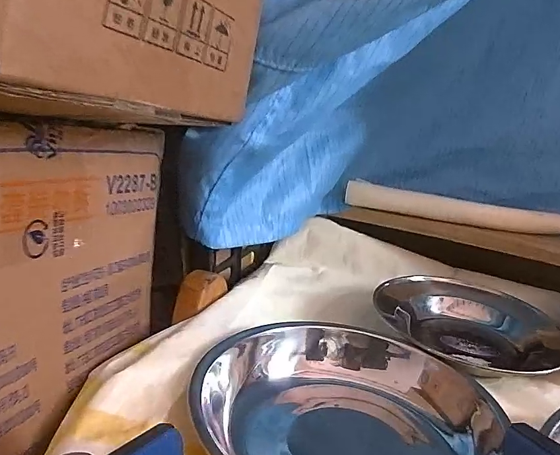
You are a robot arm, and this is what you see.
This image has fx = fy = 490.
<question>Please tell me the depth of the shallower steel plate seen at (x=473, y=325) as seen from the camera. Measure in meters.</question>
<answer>Approximately 0.375 m.</answer>
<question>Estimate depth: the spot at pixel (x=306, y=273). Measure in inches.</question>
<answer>Approximately 17.1 in.</answer>
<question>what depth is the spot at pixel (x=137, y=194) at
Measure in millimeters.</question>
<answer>Approximately 256 mm.</answer>
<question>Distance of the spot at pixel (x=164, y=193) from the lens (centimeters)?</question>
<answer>Approximately 31.6 cm.</answer>
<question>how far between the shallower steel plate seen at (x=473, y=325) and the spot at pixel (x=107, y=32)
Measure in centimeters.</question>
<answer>Approximately 34.4 cm.</answer>
